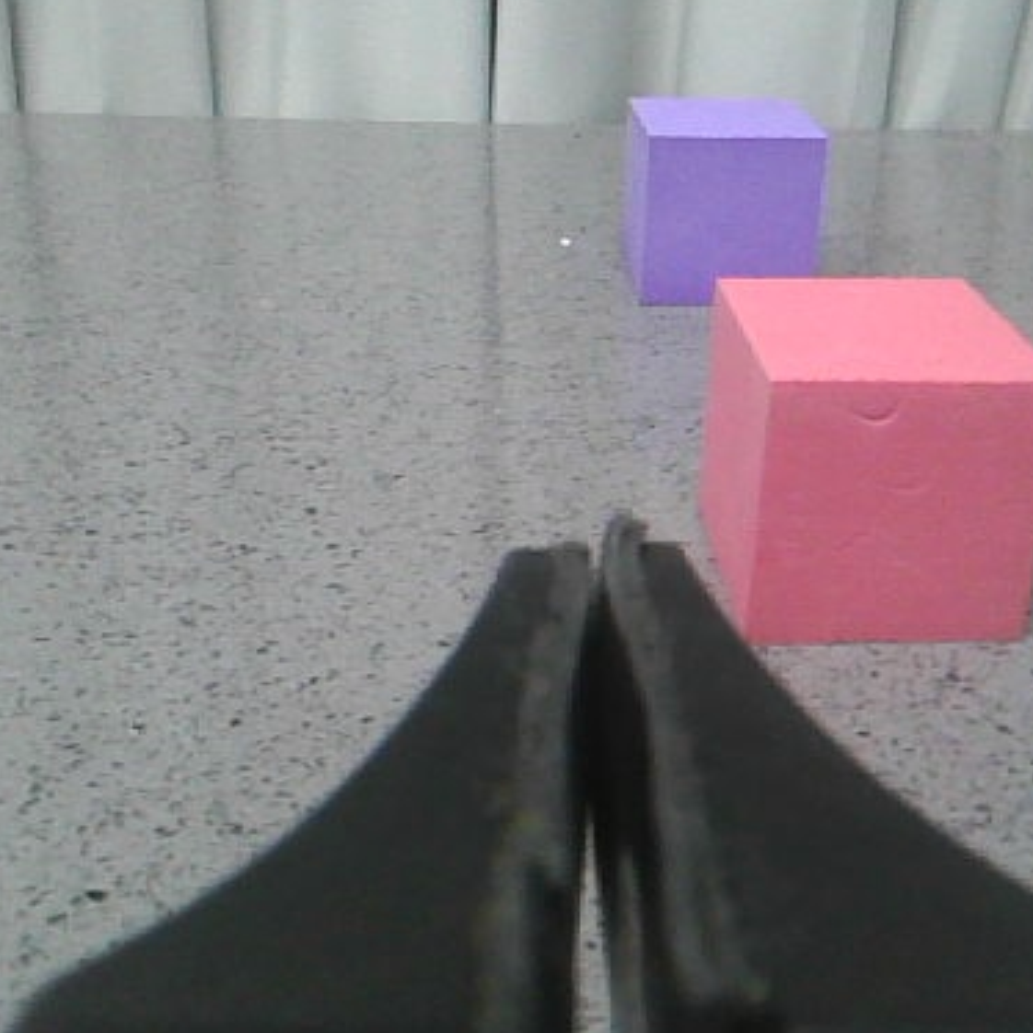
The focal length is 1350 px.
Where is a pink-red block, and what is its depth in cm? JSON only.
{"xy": [879, 410], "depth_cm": 26.6}
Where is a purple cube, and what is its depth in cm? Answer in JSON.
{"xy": [727, 175], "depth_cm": 45.5}
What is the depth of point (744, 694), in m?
0.090
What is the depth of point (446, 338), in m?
0.437
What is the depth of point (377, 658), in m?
0.274
